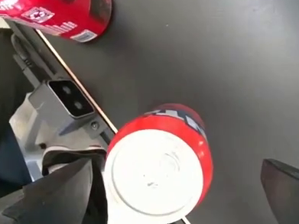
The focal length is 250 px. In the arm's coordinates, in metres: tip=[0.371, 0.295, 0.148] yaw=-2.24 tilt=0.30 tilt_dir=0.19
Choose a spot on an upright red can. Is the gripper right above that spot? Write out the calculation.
Upright red can: pixel (161, 168)
Spot straight below the gripper: (182, 159)
Error right in the picture ≈ -0.011 m
Error up in the picture ≈ -0.006 m
Picture right, in the arm's axes = (cos(yaw), sin(yaw)) = (cos(-2.24), sin(-2.24)) = (-0.620, -0.784)
Picture up, in the arm's axes = (-sin(yaw), cos(yaw)) = (0.784, -0.620)
Move = error right * picture right + error up * picture up = -0.011 * (-0.620, -0.784) + (-0.006) * (0.784, -0.620) = (0.002, 0.012) m
New position = tip + move = (0.371, 0.295) + (0.002, 0.012) = (0.373, 0.307) m
Length of the move = sqrt(0.002^2 + 0.012^2) = 0.012 m
Lined up (within 0.02 m)? 0.012 < 0.02, so yes
